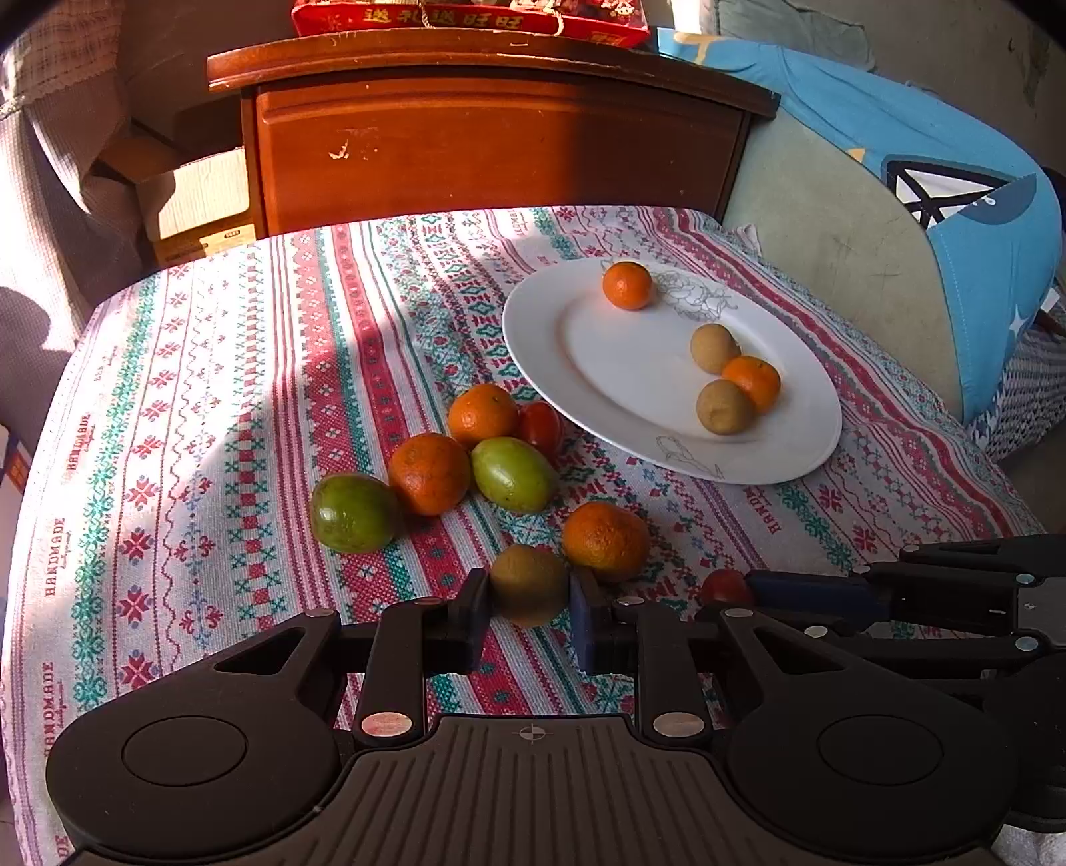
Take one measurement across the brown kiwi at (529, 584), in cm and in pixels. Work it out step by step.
Real size ≈ 2.5 cm
Edges: (529, 545), (529, 626)
Size in pixels = 626 - 545 = 81 px
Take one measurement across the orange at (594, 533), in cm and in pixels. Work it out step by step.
Real size ≈ 3.2 cm
Edges: (567, 518), (645, 563)
Size in pixels = √((645 - 567)² + (563 - 518)²) = 90 px
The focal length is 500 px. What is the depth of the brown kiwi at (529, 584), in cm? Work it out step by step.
Distance from the camera = focal length · real size / size in pixels = 500 · 2.5 / 81 = 15.4 cm
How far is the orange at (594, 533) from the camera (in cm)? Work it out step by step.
Distance from the camera = focal length · real size / size in pixels = 500 · 3.2 / 90 = 17.8 cm
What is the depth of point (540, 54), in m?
0.277
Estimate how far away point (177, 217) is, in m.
0.360
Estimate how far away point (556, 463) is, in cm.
21.9
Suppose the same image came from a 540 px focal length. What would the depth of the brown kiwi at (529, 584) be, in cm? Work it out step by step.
Distance from the camera = focal length · real size / size in pixels = 540 · 2.5 / 81 = 16.7 cm
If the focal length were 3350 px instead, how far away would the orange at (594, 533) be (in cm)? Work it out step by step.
Distance from the camera = focal length · real size / size in pixels = 3350 · 3.2 / 90 = 119.1 cm
